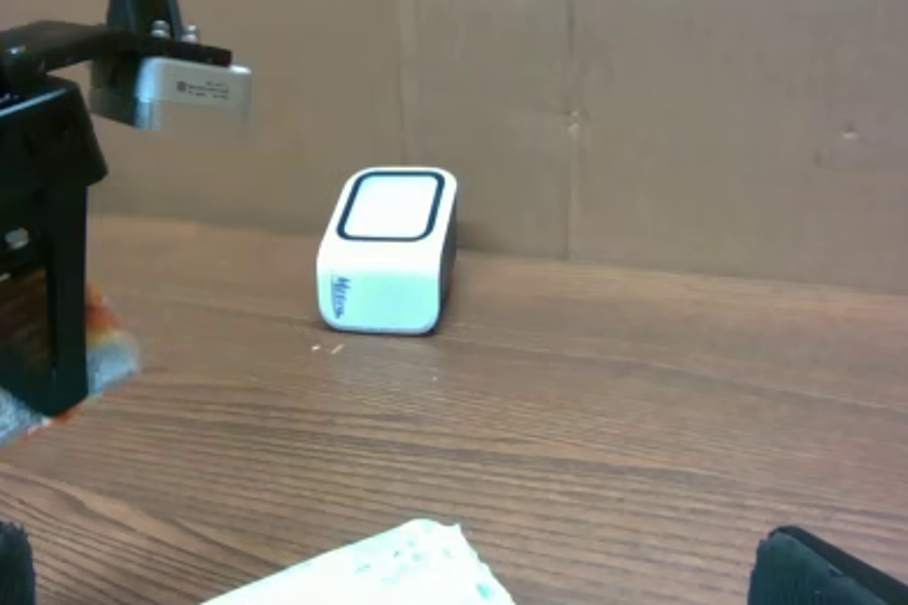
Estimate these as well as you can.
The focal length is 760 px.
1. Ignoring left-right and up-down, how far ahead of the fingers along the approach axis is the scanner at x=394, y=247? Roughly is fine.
approximately 42cm
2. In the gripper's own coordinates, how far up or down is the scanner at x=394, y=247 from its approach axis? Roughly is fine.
down by 12cm
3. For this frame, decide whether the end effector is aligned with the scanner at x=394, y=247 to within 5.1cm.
no
